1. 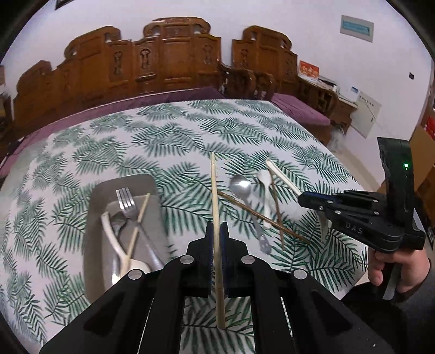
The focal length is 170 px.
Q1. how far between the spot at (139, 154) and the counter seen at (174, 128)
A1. ~14.7 cm

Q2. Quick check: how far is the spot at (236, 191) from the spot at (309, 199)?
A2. ~14.8 cm

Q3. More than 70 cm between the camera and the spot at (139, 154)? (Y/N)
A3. N

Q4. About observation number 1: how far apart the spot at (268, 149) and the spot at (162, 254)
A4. ~37.2 cm

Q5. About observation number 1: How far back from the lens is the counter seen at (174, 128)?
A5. ~47.4 cm

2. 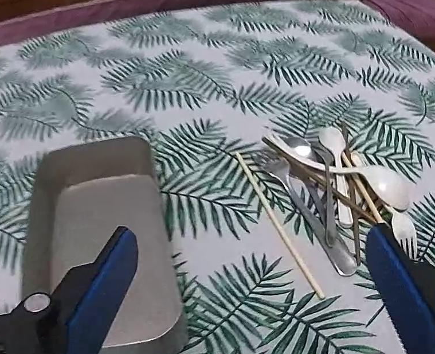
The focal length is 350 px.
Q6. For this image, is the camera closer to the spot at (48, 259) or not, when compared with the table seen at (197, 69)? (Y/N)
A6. Y

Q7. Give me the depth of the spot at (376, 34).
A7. ~63.2 cm

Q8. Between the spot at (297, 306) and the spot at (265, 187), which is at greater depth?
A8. The spot at (265, 187)

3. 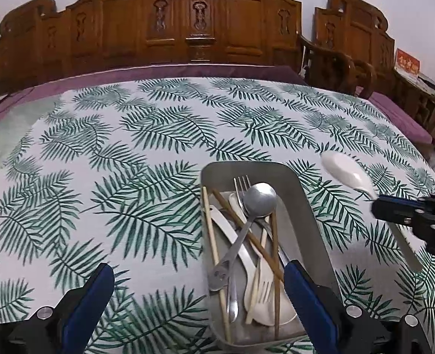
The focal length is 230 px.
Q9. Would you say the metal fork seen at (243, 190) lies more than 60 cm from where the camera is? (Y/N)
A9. N

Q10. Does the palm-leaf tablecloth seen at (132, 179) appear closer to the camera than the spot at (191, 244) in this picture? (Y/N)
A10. N

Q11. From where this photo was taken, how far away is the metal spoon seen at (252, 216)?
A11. ~27.8 cm

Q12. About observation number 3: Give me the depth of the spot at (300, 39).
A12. ~112.0 cm

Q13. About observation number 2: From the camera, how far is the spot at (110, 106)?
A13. ~47.9 cm

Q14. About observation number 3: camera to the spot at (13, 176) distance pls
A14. ~32.3 cm

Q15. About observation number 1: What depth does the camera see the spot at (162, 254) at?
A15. ~22.6 cm

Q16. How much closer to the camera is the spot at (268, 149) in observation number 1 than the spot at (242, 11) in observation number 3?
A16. 63.4 cm

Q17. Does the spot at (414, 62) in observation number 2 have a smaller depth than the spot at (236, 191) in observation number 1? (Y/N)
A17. N

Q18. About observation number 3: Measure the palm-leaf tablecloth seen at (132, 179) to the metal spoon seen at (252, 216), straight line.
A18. ~18.6 cm

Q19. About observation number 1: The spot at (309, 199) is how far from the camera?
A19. ~19.3 cm

